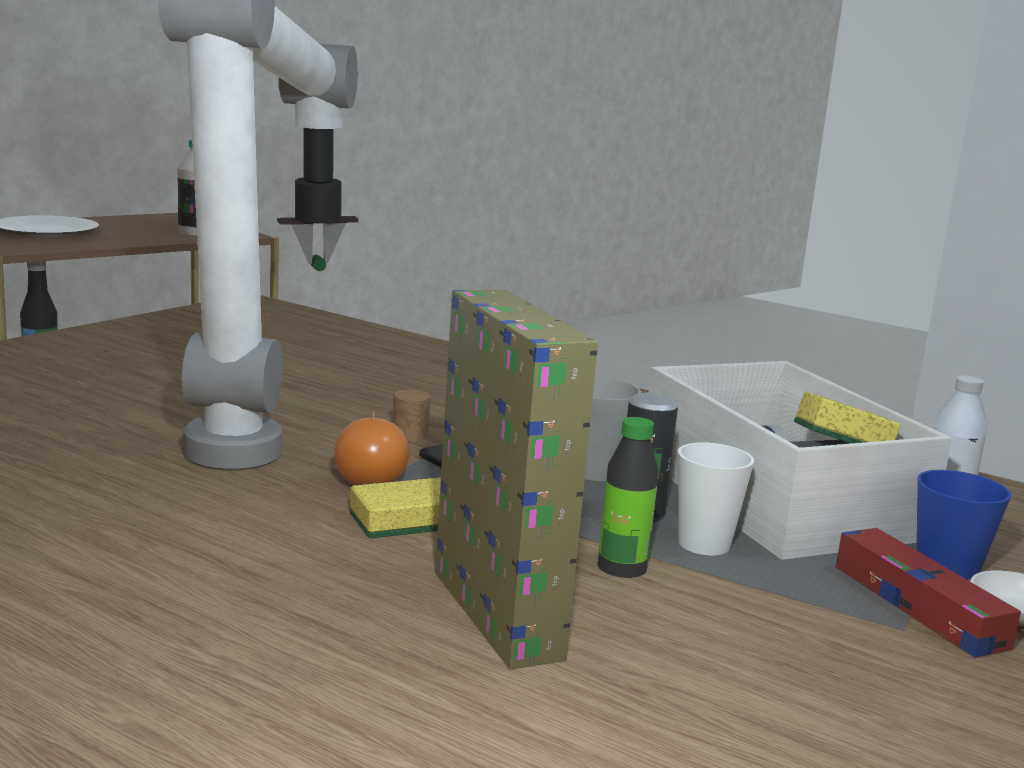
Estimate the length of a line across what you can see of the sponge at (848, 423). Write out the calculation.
Real size ~ 10.6 cm
Endpoints: (799, 407), (895, 439)
Size in pixels = sqrt((895 - 799)**2 + (439 - 407)**2) = 101 px
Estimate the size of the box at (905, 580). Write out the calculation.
Real size ~ 19.1 cm
Endpoints: (840, 543), (1013, 643)
Size in pixels = sqrt((1013 - 840)**2 + (643 - 543)**2) = 200 px
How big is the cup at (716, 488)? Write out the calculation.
Real size ~ 11.8 cm
Endpoints: (716, 443), (716, 554)
Size in pixels = 554 - 443 = 111 px
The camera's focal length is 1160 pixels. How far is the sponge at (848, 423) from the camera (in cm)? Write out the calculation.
Distance = focal length * real size / size in pixels = 1160 * 10.6 / 101 = 121.7 cm
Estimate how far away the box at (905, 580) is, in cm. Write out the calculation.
Distance = focal length * real size / size in pixels = 1160 * 19.1 / 200 = 110.8 cm
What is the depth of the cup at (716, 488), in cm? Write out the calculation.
Distance = focal length * real size / size in pixels = 1160 * 11.8 / 111 = 123.3 cm
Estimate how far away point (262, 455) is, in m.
1.329
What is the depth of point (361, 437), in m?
1.261
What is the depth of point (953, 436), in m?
1.339
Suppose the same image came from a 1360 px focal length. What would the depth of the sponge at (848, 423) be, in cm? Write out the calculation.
Distance = focal length * real size / size in pixels = 1360 * 10.6 / 101 = 142.7 cm
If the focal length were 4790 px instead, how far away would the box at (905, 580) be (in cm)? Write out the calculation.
Distance = focal length * real size / size in pixels = 4790 * 19.1 / 200 = 457.4 cm
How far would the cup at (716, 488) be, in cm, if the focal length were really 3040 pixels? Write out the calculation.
Distance = focal length * real size / size in pixels = 3040 * 11.8 / 111 = 323.2 cm
